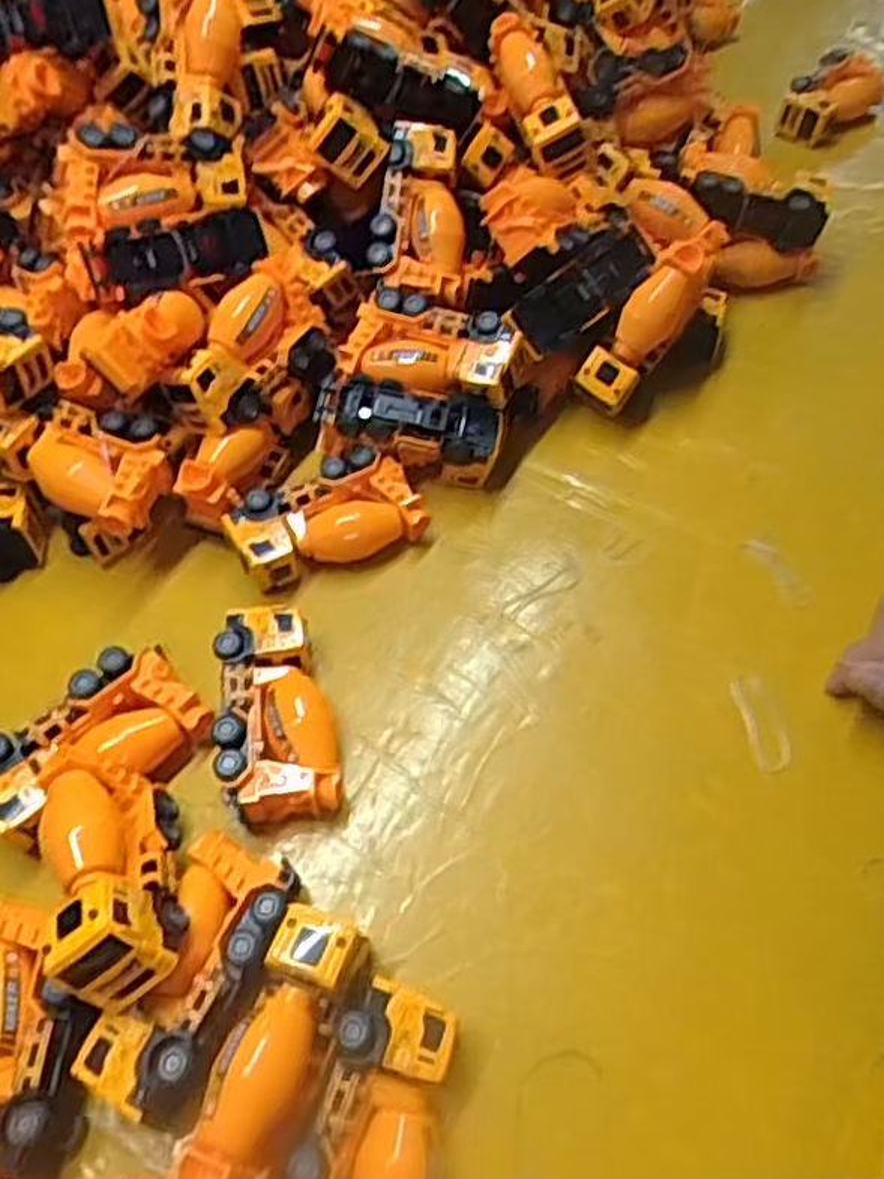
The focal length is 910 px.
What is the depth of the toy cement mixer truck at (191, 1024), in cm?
37.7
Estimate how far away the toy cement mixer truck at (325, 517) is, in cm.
51.4
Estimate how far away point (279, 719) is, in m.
0.43
